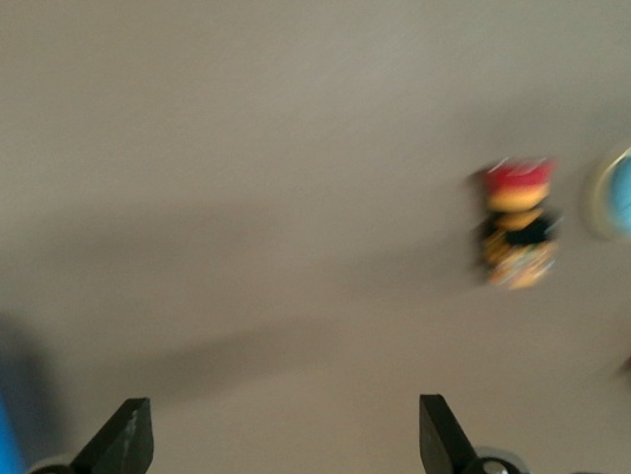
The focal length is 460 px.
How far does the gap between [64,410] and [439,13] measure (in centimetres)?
34.4

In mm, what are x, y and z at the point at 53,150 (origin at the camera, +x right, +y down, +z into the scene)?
(-150, -50, 259)

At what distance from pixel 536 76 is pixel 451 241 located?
0.404ft

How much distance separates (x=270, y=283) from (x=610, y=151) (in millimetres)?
257

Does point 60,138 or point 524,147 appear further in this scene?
point 524,147

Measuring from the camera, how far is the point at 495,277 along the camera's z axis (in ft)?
1.025

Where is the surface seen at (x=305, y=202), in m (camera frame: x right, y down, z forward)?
(-0.006, -0.022, 0.289)

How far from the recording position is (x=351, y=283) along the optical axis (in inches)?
11.96

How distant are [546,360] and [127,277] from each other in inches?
11.98

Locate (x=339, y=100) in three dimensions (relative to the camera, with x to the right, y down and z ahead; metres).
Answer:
(0.015, -0.084, 0.282)

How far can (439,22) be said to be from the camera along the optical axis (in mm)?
285

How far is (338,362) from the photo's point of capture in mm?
312

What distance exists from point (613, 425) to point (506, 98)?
0.904 feet

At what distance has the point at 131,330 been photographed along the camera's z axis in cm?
28.4

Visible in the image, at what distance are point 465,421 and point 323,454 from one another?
0.359 ft

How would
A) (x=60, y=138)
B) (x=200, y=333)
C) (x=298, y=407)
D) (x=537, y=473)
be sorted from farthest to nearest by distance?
(x=537, y=473) > (x=298, y=407) > (x=200, y=333) > (x=60, y=138)

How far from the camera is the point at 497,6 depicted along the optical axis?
289mm

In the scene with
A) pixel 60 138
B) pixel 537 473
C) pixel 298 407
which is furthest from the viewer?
pixel 537 473

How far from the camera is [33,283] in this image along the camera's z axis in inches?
10.59

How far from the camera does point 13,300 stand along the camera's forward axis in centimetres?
26.9

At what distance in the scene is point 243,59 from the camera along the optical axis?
268mm

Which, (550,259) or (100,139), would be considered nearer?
(100,139)

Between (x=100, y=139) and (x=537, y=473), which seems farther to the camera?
(x=537, y=473)
